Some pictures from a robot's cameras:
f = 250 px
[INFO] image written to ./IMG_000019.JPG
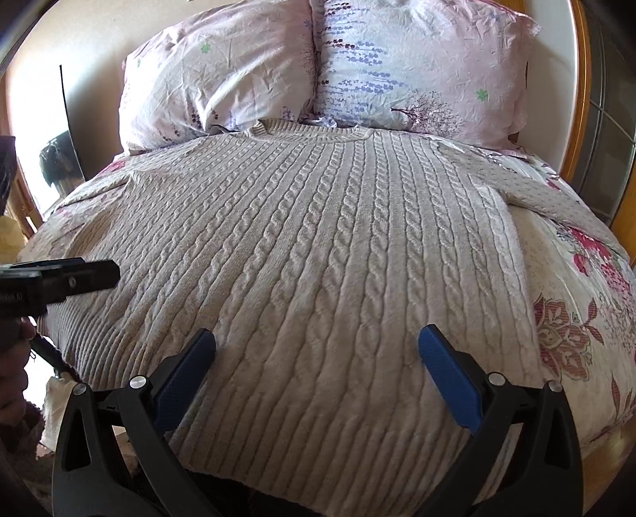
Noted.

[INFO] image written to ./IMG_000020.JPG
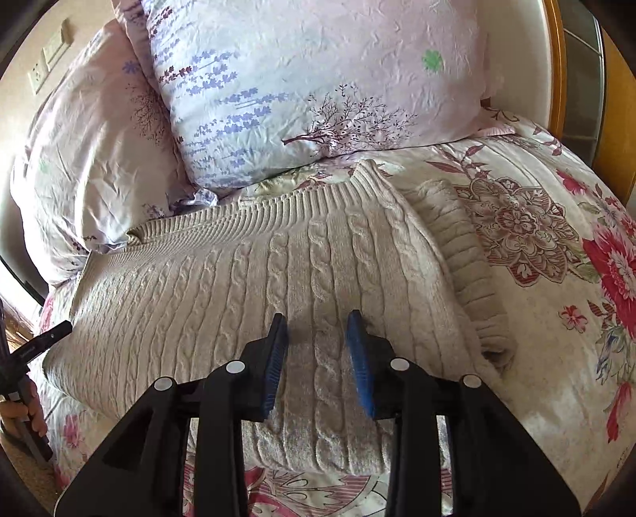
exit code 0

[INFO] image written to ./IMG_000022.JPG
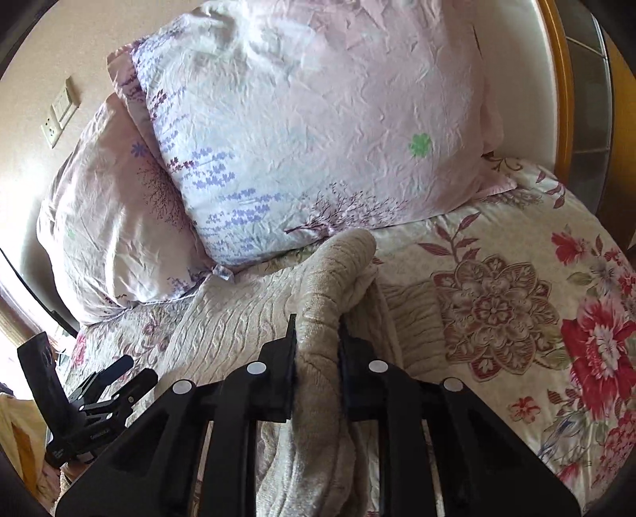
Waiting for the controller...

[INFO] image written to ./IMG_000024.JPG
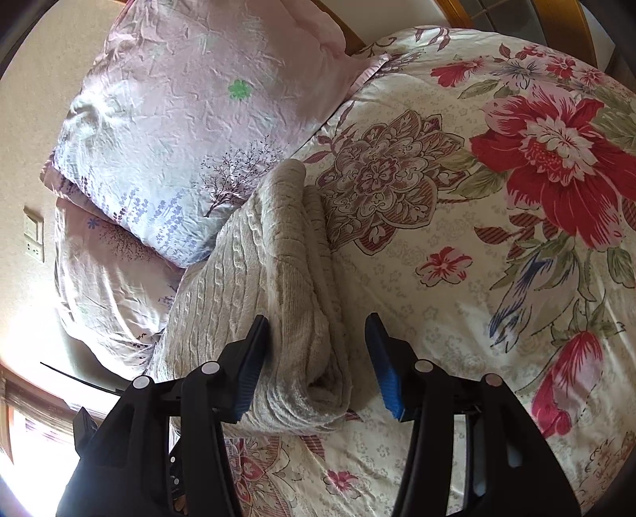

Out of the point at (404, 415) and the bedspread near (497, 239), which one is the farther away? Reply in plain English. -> In this photo, of the point at (404, 415) and the bedspread near (497, 239), the more distant one is the bedspread near (497, 239).
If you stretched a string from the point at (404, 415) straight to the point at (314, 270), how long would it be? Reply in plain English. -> distance from the point at (404, 415) to the point at (314, 270) is roughly 0.099 m
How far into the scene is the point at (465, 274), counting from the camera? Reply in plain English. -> The point at (465, 274) is at a depth of 0.105 m.
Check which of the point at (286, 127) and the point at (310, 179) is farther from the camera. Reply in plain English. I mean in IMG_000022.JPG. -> Looking at the point at (286, 127) and the point at (310, 179), the one further back is the point at (310, 179).
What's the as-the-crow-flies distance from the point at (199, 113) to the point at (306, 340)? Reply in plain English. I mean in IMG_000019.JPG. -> The actual distance between the point at (199, 113) and the point at (306, 340) is close to 0.503 m.
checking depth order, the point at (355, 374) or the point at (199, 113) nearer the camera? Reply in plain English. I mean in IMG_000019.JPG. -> Of the point at (199, 113) and the point at (355, 374), the one nearer the lens is the point at (355, 374).
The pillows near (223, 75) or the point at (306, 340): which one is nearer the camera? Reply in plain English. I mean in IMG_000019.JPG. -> When the pillows near (223, 75) and the point at (306, 340) are compared by distance to the camera, the closer is the point at (306, 340).
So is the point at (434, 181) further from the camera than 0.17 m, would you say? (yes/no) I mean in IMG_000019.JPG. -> yes
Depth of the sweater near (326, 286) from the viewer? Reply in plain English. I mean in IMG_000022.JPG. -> The depth at the sweater near (326, 286) is 0.118 m.
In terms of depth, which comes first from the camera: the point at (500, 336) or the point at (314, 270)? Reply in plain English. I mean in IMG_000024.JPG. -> Looking at the point at (500, 336) and the point at (314, 270), what sits nearer the lens is the point at (500, 336).
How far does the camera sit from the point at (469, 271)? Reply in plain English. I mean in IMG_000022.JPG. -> The camera sees the point at (469, 271) at a depth of 0.215 m.
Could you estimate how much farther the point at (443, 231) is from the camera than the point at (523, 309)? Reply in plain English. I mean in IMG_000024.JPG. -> How much farther the point at (443, 231) is than the point at (523, 309) from the camera: 0.048 m.
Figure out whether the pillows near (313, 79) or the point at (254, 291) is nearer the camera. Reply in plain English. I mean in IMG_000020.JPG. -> Comparing the point at (254, 291) and the pillows near (313, 79), the smaller distance from the camera belongs to the point at (254, 291).
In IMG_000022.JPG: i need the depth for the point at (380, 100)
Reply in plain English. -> The estimated depth of the point at (380, 100) from the camera is 0.173 m.
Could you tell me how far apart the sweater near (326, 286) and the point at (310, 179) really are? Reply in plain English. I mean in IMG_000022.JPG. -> The sweater near (326, 286) and the point at (310, 179) sit about 0.143 m from each other.
